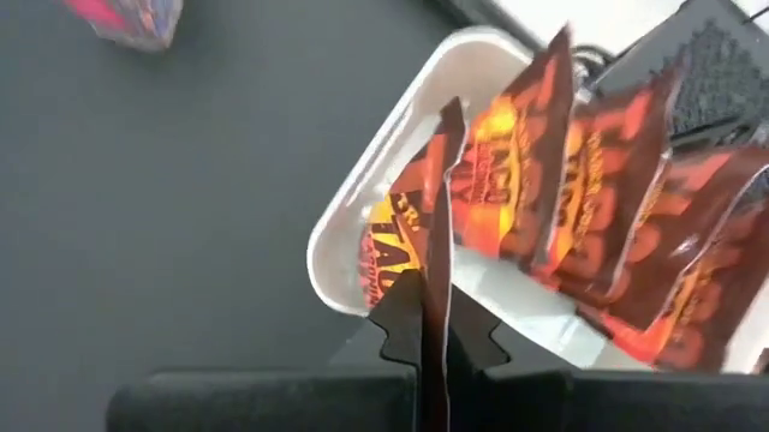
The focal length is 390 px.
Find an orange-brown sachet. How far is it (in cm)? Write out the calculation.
Position in the image: (508, 172)
Edge pixels: (490, 256), (528, 67)
Span in pixels = √((528 − 490)² + (256 − 67)²) = 193 px
True span ≈ 7.8 cm
Depth = focal length × true span / span in pixels = 390 × 7.8 / 193 = 15.8 cm
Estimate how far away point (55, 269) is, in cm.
22.8
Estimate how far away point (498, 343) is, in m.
0.064
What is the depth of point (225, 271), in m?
0.237
